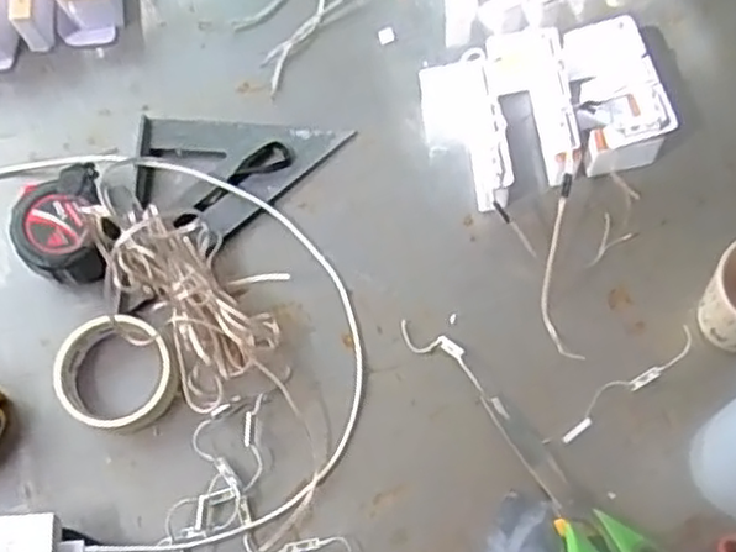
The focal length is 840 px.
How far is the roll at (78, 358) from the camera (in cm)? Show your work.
Edge pixels: (52, 374), (180, 374)
Physical span ~ 9.9 cm
Apparent span = 180 - 52 = 128 px
Distance from the camera = focal length * physical span / apparent span = 840 * 9.9 / 128 = 65.0 cm
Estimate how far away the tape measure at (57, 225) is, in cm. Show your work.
Edge pixels: (77, 165), (77, 285)
Physical span ~ 9.7 cm
Apparent span = 285 - 165 = 120 px
Distance from the camera = focal length * physical span / apparent span = 840 * 9.7 / 120 = 67.9 cm
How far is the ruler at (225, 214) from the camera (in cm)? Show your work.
Edge pixels: (138, 137), (353, 137)
Physical span ~ 17.6 cm
Apparent span = 353 - 138 = 215 px
Distance from the camera = focal length * physical span / apparent span = 840 * 17.6 / 215 = 68.8 cm
